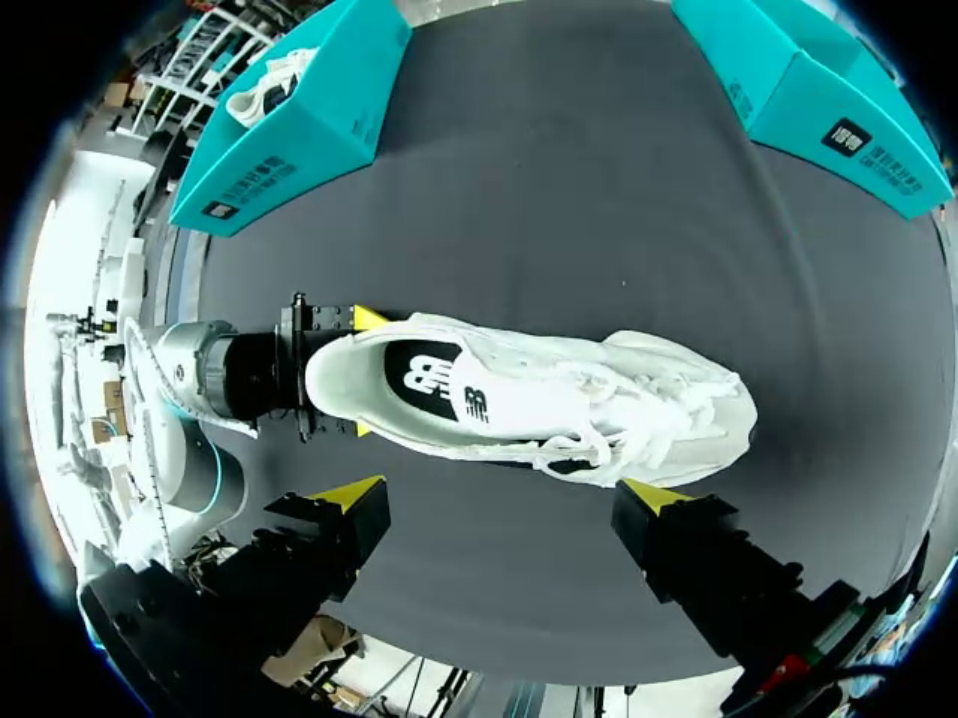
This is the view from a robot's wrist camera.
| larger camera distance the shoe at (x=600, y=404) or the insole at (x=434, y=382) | the insole |
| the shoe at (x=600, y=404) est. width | 69 millimetres |
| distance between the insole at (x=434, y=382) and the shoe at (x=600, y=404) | 121 millimetres |
